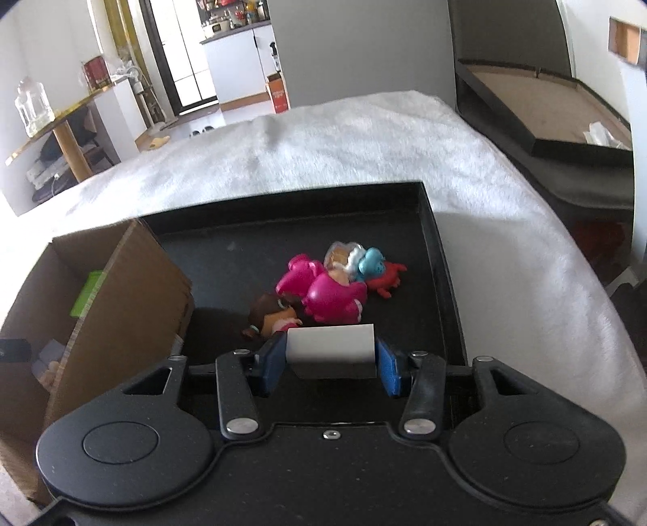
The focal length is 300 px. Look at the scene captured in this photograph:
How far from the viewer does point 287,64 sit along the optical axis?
1193mm

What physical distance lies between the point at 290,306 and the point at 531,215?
237 mm

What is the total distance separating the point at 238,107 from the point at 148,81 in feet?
3.822

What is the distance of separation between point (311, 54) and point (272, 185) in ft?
3.924

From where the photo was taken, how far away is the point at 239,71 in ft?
6.857

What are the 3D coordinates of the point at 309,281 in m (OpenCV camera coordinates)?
(-0.015, 0.011, 0.204)

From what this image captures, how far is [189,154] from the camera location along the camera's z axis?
524 mm

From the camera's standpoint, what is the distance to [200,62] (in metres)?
2.297

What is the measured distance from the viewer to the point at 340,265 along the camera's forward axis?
0.714 ft

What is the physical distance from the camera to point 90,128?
1.109m

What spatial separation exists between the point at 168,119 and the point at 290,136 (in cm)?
300.6

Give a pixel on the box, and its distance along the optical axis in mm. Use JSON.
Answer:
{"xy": [121, 291], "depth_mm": 145}

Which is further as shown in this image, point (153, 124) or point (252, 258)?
point (153, 124)

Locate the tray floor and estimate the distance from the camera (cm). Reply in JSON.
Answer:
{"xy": [227, 251], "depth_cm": 27.4}

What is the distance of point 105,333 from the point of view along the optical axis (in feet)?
0.422

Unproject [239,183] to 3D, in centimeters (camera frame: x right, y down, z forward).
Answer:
(-12.7, -11.3, 38.9)

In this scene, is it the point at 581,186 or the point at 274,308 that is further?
the point at 581,186

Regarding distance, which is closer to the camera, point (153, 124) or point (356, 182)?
point (356, 182)

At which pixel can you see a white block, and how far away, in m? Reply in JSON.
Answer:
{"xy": [332, 350], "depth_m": 0.121}

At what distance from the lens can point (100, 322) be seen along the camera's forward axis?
126 mm

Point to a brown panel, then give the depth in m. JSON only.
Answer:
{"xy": [533, 105], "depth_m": 0.427}
